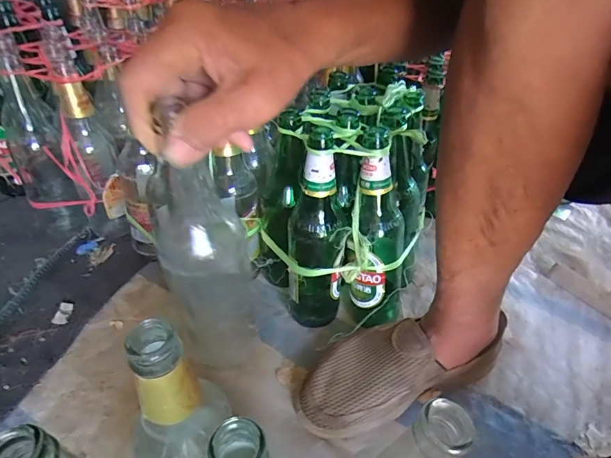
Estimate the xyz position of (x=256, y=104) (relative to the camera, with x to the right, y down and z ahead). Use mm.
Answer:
(-29, -75, 237)

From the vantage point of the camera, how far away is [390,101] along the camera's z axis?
1.630 ft

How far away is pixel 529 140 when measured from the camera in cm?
25.8

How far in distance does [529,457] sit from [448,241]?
26.9cm

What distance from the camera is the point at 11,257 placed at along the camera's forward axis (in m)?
0.613

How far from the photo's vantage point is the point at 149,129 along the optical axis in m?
0.246

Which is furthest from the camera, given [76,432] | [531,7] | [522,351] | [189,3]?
[522,351]

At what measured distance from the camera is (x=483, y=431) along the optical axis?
17.23 inches

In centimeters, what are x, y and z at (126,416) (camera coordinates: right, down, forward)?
(-19.7, 20.7, 44.0)

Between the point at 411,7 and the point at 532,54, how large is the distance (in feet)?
0.441

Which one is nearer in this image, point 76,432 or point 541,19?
point 541,19

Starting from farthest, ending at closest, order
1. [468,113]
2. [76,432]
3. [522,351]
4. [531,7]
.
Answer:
[522,351]
[76,432]
[468,113]
[531,7]

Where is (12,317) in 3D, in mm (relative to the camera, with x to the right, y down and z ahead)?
(-393, 119, 540)

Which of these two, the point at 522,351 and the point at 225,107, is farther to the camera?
the point at 522,351

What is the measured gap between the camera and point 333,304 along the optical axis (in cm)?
51.7

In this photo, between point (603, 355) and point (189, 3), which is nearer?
point (189, 3)

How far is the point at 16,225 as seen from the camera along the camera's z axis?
66.3 cm

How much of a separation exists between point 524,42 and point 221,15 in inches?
6.98

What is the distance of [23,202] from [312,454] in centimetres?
64.9

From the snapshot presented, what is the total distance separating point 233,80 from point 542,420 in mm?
512

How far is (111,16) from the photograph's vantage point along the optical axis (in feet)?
2.674

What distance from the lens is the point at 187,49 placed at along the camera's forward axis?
227mm

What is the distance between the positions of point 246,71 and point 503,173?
19.6cm
